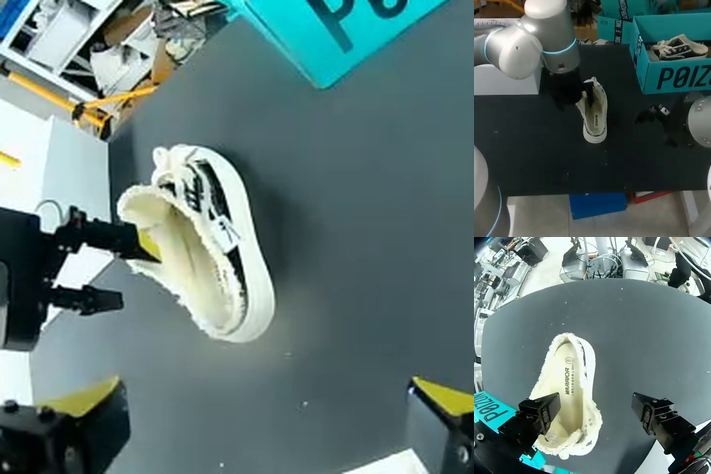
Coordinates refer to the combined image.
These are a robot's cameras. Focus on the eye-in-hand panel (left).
Would a 5 cm slot accommodate the shoe near (202,249) widthwise?
nope
